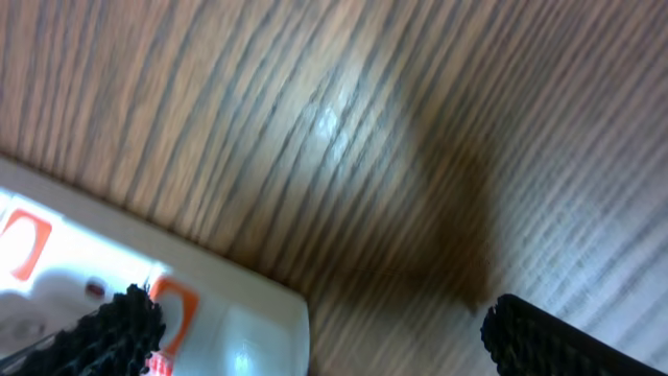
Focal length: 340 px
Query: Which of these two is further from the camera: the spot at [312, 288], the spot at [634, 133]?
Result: The spot at [312, 288]
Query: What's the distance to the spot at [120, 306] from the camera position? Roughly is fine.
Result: 3 inches
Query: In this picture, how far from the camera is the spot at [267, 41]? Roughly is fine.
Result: 4 inches
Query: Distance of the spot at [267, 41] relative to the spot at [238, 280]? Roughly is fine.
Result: 3 inches
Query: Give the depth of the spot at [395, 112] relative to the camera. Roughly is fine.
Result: 4 inches
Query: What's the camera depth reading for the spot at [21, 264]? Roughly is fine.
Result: 4 inches
